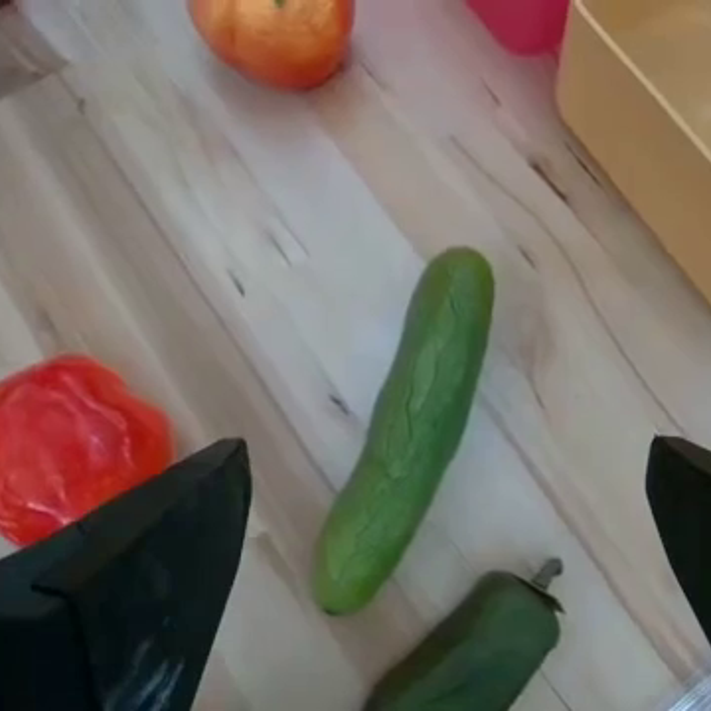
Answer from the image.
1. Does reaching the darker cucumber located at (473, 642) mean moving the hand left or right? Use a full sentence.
The darker cucumber located at (473, 642) lies to the gripper's right.
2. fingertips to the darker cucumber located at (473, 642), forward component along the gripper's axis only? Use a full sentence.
The darker cucumber located at (473, 642) lies ahead of the gripper tips, along the gripper axis, by 0.10 metres.
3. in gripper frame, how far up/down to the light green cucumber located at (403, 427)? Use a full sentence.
The up/down move of the end effector in its own frame that lines it up with the light green cucumber located at (403, 427) is 0.06 metres down.
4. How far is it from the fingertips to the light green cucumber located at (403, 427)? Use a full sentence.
Right now, the light green cucumber located at (403, 427) is 0.15 metres from the gripper tips.
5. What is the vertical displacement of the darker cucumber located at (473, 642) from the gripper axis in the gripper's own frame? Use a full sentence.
Viewed through the wrist-mounted camera, the darker cucumber located at (473, 642) is displaced vertically from the gripper's boresight by 0.13 metres down.
